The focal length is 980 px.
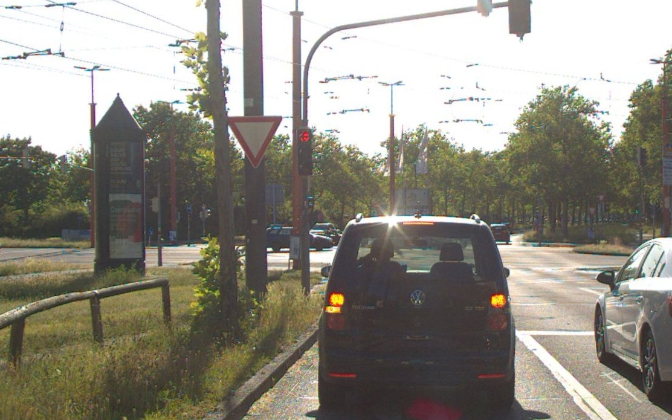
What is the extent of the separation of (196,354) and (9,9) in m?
15.7

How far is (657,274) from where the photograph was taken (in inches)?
362

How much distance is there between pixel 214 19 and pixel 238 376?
4983 mm

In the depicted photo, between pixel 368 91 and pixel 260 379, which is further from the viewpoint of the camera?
pixel 368 91

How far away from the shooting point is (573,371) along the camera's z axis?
34.2 ft

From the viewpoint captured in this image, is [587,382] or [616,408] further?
[587,382]

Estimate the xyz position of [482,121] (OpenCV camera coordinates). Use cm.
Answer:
(546, -316, 3610)

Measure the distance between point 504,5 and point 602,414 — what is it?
10590 millimetres

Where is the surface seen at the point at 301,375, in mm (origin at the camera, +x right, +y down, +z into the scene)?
(-360, 1662, 10337)

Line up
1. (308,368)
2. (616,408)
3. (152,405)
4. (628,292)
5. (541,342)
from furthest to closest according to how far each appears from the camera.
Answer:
(541,342) → (308,368) → (628,292) → (616,408) → (152,405)

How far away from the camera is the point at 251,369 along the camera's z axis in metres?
9.67

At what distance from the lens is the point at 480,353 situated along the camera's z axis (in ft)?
25.8

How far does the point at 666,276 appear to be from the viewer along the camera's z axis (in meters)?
8.82

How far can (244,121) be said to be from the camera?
14.6 metres

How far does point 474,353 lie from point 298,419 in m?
1.51

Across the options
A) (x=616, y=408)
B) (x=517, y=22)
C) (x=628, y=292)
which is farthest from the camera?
(x=517, y=22)

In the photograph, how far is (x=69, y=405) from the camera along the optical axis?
690cm

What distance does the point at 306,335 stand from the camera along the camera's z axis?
42.3ft

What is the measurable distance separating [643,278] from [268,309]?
5.70 meters

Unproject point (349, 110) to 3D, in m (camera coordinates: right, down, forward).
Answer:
(0.47, -3.21, 33.16)

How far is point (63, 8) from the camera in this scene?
2234 cm

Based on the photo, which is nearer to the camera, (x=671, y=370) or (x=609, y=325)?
(x=671, y=370)

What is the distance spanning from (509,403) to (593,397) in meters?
1.05
